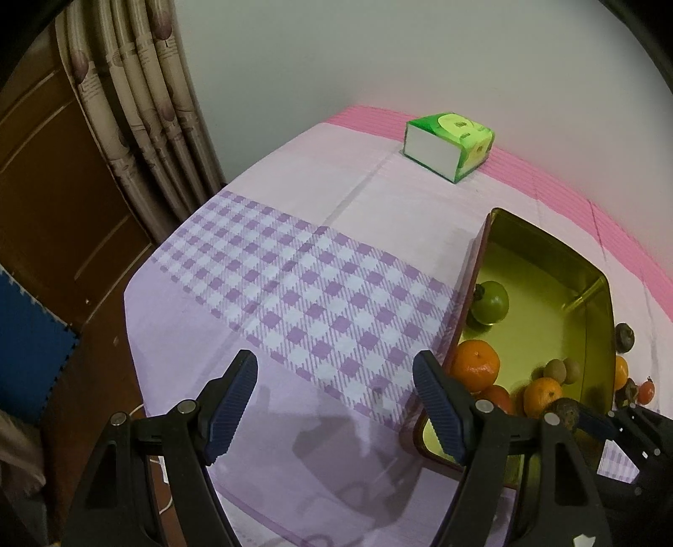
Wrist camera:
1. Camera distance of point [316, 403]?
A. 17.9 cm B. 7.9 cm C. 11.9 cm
A
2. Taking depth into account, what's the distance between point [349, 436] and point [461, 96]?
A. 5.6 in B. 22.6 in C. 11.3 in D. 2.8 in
B
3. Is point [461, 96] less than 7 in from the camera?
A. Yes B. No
B
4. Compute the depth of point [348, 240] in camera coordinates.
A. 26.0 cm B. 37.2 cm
A
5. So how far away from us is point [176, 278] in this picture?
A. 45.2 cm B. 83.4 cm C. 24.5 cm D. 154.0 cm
C
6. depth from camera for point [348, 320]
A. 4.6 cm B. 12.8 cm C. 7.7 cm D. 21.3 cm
D
